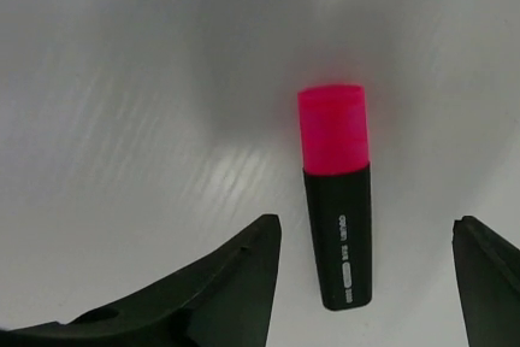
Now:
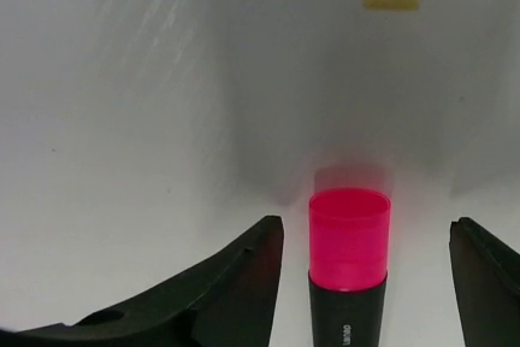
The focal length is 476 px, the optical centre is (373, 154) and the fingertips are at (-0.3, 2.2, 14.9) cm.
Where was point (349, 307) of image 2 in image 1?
[341, 194]
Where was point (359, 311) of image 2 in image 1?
[351, 197]
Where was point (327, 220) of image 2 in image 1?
[313, 102]
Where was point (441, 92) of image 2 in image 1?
out of view
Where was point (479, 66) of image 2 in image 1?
out of view
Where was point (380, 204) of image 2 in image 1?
[355, 89]
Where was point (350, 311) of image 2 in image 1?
[343, 197]
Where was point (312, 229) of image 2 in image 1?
[301, 116]
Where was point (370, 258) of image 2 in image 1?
[354, 138]
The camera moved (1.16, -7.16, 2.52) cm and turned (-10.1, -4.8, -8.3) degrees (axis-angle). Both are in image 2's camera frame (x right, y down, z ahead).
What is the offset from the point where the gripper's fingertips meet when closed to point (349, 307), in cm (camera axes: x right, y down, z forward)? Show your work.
Match in image 1: (341, 194)
Lens distortion: small
Without the rotation = (341, 194) rotated by (10.1, 4.8, 8.3) degrees = (382, 108)
Disparity in y = 108 − 307 = -199 px
Pixels from centre = 108 − 154 = -46 px
Depth = (focal length × move down − pixels from centre × move ahead) / disparity = (476 × (-7.16) − (-46) × 2.52) / (-199) = (-3408.16 − (-115.92)) / (-199) = -3292.24 / (-199) = 16.5 cm
Right of the camera = (x − centre x) × depth / focal length = (349 − 373) × 16.5 / 476 = -0.8 cm
Down from the camera = (y − centre y) × depth / focal length = (307 − 154) × 16.5 / 476 = 5.3 cm
Offset = (right, down, depth) − fingertips = (-0.8, 5.3, 16.5) − (-0.3, 2.2, 14.9) = (-0.5, 3.1, 1.6) cm
Is that point where the fingertips would close? no
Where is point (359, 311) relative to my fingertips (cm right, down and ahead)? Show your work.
Match in image 1: (351, 197)
Lens distortion: small
Without the rotation = (351, 197) rotated by (10.1, 4.8, 8.3) degrees = (391, 112)
Disparity in y = 112 − 311 = -199 px
Pixels from centre = 112 − 154 = -42 px
Depth = (focal length × move down − pixels from centre × move ahead) / disparity = (476 × (-7.16) − (-42) × 2.52) / (-199) = (-3408.16 − (-105.84)) / (-199) = -3302.32 / (-199) = 16.6 cm
Right of the camera = (x − centre x) × depth / focal length = (359 − 373) × 16.6 / 476 = -0.5 cm
Down from the camera = (y − centre y) × depth / focal length = (311 − 154) × 16.6 / 476 = 5.5 cm
Offset = (right, down, depth) − fingertips = (-0.5, 5.5, 16.6) − (-0.3, 2.2, 14.9) = (-0.2, 3.3, 1.7) cm
Is that point where the fingertips would close? no
